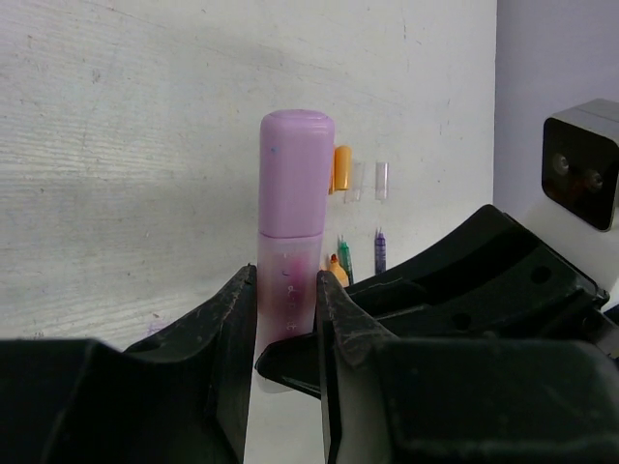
<question>With the cap at pixel [297, 174] as zero, what's the depth of the surface at [373, 84]? No need to be exact. Say it as you would aloud.</question>
<answer>twenty-seven centimetres</answer>
<question>With the surface at [66, 160] as zero, what's the depth of the surface at [172, 51]? No need to be exact. Say it as you would aloud.</question>
<answer>four centimetres</answer>
<question>With the surface at [226, 102] as zero, what's the depth of the surface at [431, 57]? No need to be exact. Say it as you would aloud.</question>
<answer>twenty centimetres</answer>
<question>Camera distance of the surface at [569, 235]? No need to be exact. Say it as you would aloud.</question>
<answer>sixteen centimetres</answer>
<question>How far away from the viewer does the surface at [483, 299] sit? No need to be exact. Say it as you would aloud.</question>
<answer>fourteen centimetres</answer>
